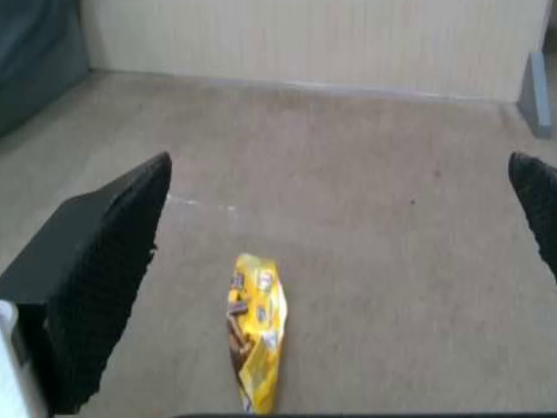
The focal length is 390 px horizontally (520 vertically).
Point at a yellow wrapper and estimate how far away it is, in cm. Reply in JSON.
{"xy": [256, 314], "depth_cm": 51.4}
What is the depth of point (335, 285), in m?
0.56
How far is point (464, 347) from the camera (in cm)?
48.4
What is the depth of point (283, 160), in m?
0.81
